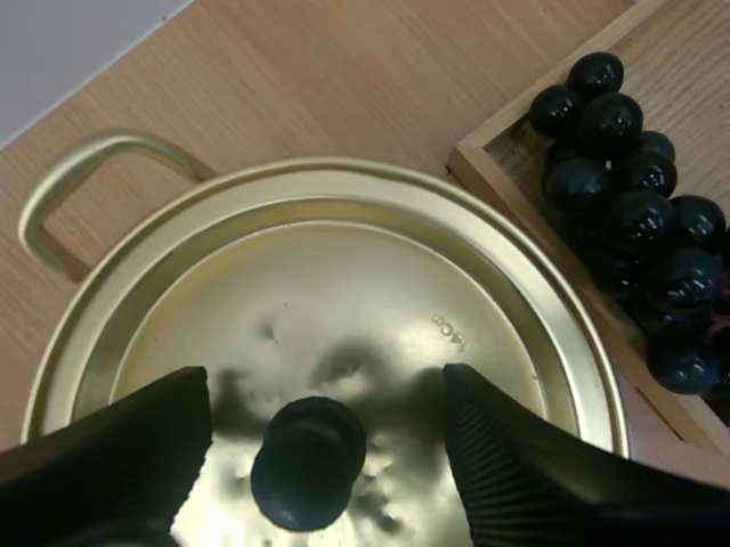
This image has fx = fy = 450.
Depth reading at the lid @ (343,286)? Around 13.5 cm.
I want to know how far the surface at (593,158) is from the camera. Around 16.2 cm.
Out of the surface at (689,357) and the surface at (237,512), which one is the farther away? The surface at (689,357).
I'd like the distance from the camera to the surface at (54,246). Around 13.0 cm.
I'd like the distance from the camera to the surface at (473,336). Around 13.1 cm.
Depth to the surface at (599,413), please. Around 12.4 cm.
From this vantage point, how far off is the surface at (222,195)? Around 13.4 cm.
